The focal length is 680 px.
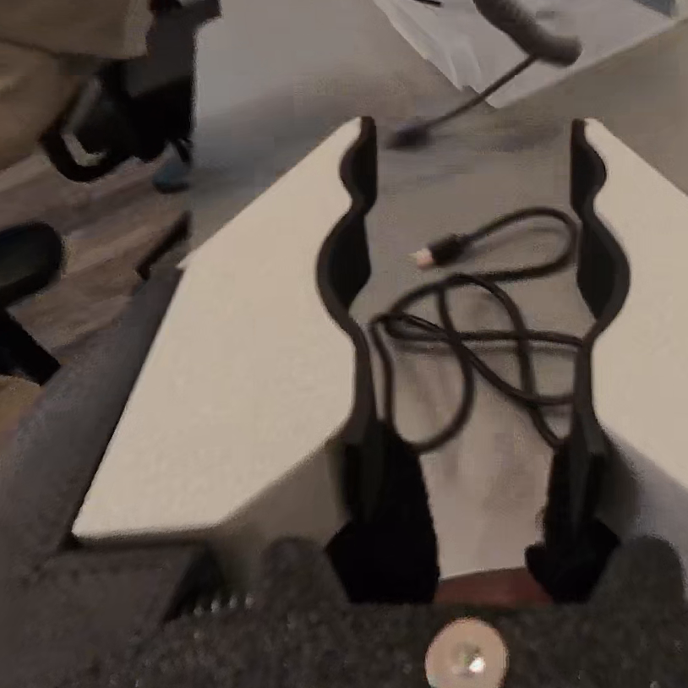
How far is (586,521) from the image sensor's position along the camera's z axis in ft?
0.675

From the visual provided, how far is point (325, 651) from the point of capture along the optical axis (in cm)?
5.8

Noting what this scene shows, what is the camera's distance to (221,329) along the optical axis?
0.293 ft

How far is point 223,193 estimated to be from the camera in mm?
447

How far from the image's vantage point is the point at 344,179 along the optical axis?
0.110 metres

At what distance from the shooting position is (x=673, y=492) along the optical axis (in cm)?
6.5
